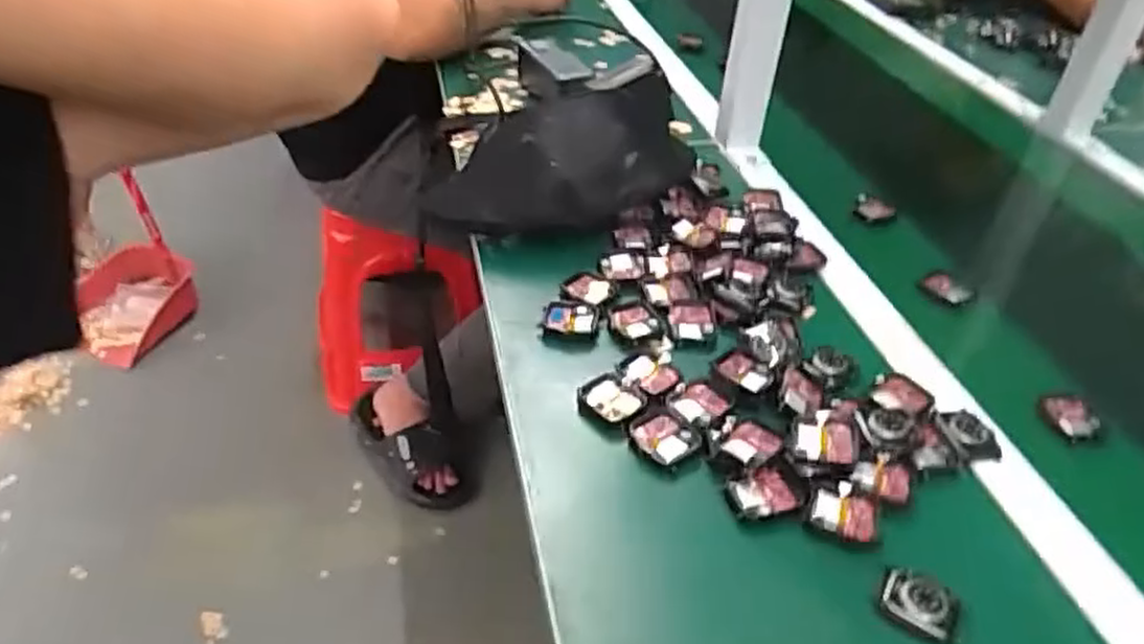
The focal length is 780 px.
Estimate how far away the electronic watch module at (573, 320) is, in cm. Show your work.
Endpoints: (541, 317), (600, 322)
Physical size ≈ 4.8 cm
Size in the image = √((600 − 541)² + (322 − 317)²) = 59 px
Depth = focal length × physical size ÷ size in the image = 780 × 4.8 ÷ 59 = 63.5 cm
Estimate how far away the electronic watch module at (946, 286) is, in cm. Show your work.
Endpoints: (925, 275), (966, 304)
Physical size ≈ 4.5 cm
Size in the image = √((966 − 925)² + (304 − 275)²) = 50 px
Depth = focal length × physical size ÷ size in the image = 780 × 4.5 ÷ 50 = 70.2 cm
